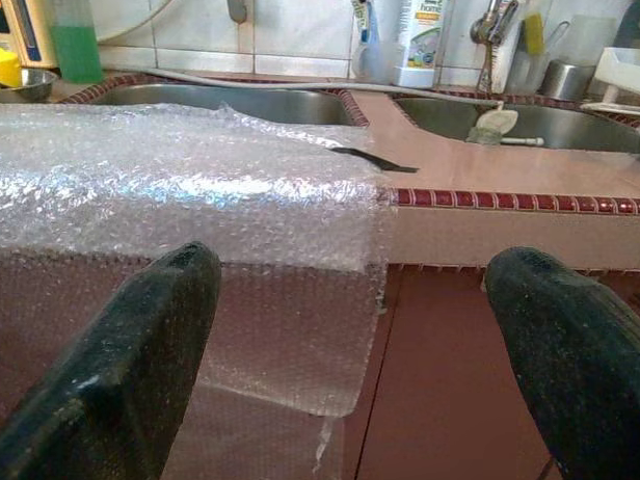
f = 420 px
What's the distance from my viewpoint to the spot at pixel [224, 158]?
37.1 cm
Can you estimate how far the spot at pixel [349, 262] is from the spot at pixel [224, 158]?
14.5 cm
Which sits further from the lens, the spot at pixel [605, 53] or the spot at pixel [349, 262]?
The spot at pixel [605, 53]
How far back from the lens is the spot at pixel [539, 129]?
82.2 cm
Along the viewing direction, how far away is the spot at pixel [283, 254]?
36.2 cm
